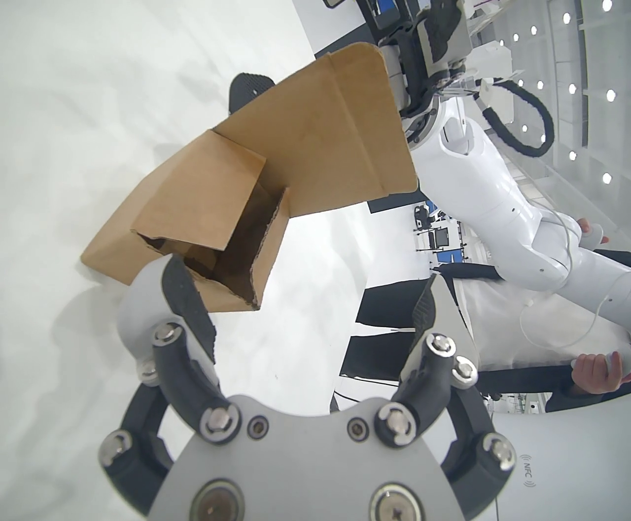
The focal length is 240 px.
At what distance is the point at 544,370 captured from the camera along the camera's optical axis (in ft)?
1.899

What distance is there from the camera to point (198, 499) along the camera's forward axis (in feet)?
0.157

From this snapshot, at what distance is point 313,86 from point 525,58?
7362 mm

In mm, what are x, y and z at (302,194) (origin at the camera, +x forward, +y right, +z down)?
(161, -3, -47)

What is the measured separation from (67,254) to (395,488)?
189 mm

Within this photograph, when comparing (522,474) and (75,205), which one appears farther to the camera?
(522,474)

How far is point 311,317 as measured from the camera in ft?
1.109

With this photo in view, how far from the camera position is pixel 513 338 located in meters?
0.616

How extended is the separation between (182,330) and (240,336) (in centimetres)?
16.1

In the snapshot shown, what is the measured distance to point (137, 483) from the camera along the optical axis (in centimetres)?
5.8

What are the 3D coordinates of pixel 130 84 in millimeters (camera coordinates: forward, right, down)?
(172, -139, -141)

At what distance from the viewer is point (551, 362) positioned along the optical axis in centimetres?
57.4

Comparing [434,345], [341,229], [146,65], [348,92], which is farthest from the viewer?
[341,229]

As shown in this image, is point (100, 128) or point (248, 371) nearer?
point (100, 128)

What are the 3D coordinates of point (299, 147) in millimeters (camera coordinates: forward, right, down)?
(132, -5, -66)

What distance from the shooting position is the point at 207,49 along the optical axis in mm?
240

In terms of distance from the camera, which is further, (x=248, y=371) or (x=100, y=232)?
(x=248, y=371)

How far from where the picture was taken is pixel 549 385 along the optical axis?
0.564 m

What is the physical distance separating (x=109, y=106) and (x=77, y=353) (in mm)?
168

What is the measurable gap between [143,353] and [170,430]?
13.0cm

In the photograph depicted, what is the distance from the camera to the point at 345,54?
0.303ft

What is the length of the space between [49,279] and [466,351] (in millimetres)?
206

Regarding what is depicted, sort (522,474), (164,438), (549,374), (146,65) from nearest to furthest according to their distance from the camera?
(164,438), (146,65), (522,474), (549,374)
